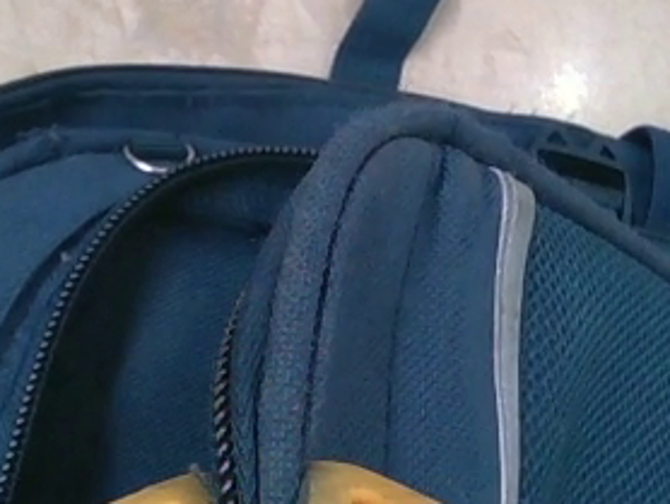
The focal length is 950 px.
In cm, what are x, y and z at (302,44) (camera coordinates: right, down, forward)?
(-1.1, -6.8, 30.7)

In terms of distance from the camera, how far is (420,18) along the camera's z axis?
0.313m

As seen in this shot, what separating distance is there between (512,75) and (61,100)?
0.572 feet

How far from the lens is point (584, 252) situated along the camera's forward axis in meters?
0.140

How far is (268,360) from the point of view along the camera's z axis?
9.0cm

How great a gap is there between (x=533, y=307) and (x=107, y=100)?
0.120 metres

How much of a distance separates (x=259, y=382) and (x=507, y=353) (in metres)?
0.046

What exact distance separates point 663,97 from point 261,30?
0.148 m

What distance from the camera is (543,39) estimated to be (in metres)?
0.339

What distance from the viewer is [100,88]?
0.212 m

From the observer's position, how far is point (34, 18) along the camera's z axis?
0.282m

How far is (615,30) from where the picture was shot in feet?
1.150

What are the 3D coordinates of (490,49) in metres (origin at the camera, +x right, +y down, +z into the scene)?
(0.054, -0.071, 0.330)

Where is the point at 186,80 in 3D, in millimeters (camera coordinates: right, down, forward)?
(-35, -41, 221)

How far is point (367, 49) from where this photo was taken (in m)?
0.308

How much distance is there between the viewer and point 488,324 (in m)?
0.124
